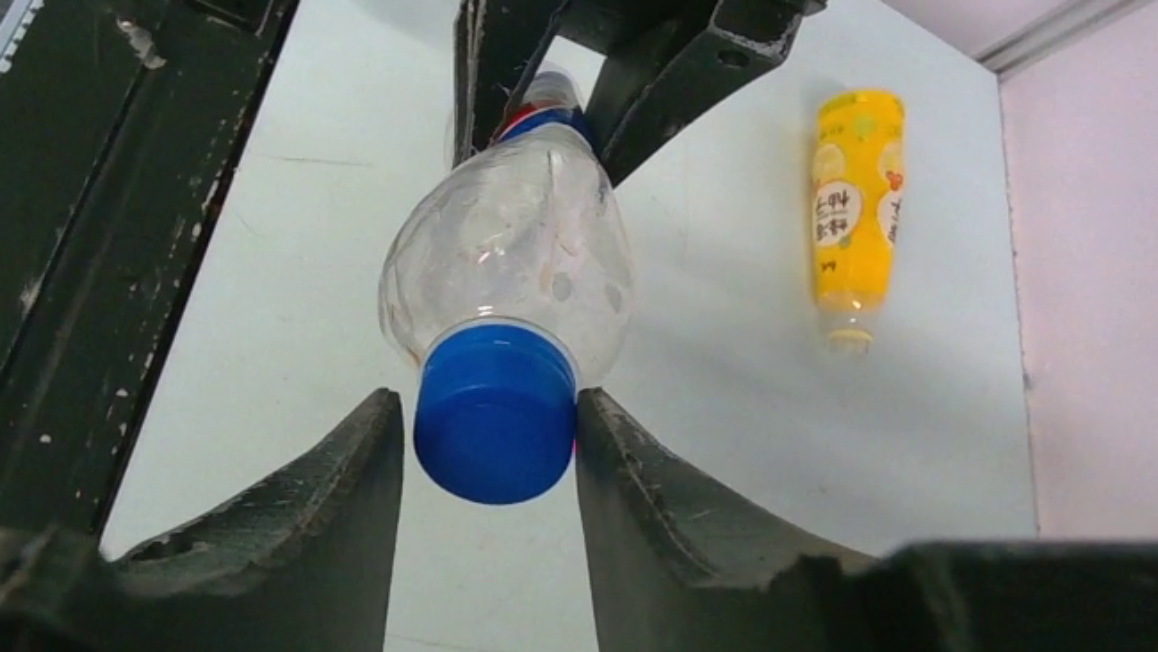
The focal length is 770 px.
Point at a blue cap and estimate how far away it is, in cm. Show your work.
Location: (494, 412)
Endpoints: (495, 325), (495, 505)
Size in pixels = 505 − 325 = 180 px
Actual size ≈ 3.2 cm
Depth = focal length × actual size ÷ size in pixels = 770 × 3.2 ÷ 180 = 13.7 cm
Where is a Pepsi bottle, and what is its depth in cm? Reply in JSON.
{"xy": [513, 250], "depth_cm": 16.6}
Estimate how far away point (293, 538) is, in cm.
8.0
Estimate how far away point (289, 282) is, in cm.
43.1
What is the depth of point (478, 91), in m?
0.21
